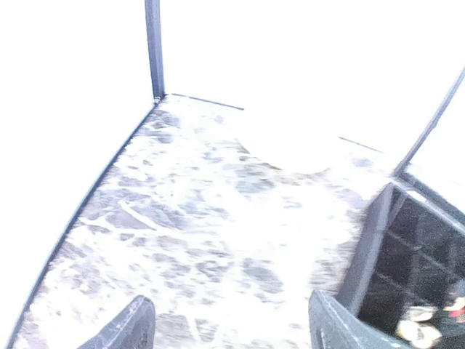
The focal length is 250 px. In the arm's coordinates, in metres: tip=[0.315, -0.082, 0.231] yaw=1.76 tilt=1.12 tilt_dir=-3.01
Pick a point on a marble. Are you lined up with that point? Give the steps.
Marble: at (228, 238)
Spot straight below the gripper: (210, 335)
Error right in the image ≈ 0.023 m
Error up in the image ≈ 0.138 m
Image right, in the arm's axes = (cos(yaw), sin(yaw)) = (cos(1.76), sin(1.76)) = (-0.188, 0.982)
Image up, in the arm's axes = (-sin(yaw), cos(yaw)) = (-0.982, -0.188)
Move = error right * image right + error up * image up = 0.023 * (-0.188, 0.982) + 0.138 * (-0.982, -0.188) = (-0.140, -0.003) m
Target = tip + move = (0.315, -0.082) + (-0.140, -0.003) = (0.175, -0.085) m
Distance to move = sqrt((-0.140)^2 + (-0.003)^2) = 0.140 m
Lined up (within 0.02 m)? 0.140 >= 0.02, so no
